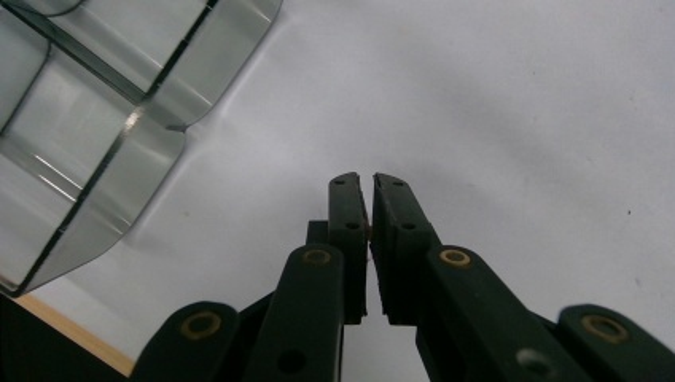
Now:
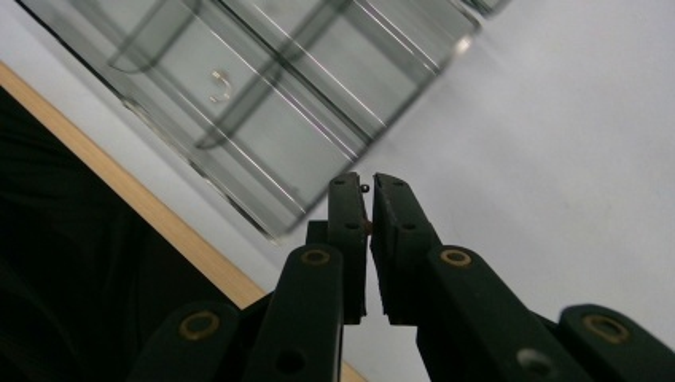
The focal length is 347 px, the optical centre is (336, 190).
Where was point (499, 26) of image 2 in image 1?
out of view
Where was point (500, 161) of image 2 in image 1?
[377, 132]
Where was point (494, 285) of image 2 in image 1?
on the gripper
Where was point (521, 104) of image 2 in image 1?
[396, 49]
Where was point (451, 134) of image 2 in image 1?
[306, 101]
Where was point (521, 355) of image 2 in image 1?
on the gripper
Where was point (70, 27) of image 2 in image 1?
out of view
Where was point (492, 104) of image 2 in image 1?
[357, 53]
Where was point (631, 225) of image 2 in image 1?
[557, 199]
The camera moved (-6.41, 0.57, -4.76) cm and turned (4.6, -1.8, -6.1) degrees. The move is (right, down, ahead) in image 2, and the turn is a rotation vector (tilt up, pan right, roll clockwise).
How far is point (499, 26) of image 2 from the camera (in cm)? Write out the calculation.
In image 1: out of view, so can't triangulate
Estimated depth ≈ 17.5 cm
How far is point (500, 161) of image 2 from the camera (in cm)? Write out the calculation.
In image 1: (377, 132)
Lens distortion: small
With the camera's turn undone = (377, 132) rotated by (-4.6, 1.8, 6.1) degrees = (392, 165)
Shift in x = 392 − 500 = -108 px
Pixels from centre = 392 − 336 = 56 px
Depth = (focal length × move right − pixels from centre × move ahead) ÷ shift = (347 × (-6.41) − 56 × (-4.76)) ÷ (-108) = (-2224.27 − (-266.56)) ÷ (-108) = -1957.71 ÷ (-108) = 18.1 cm
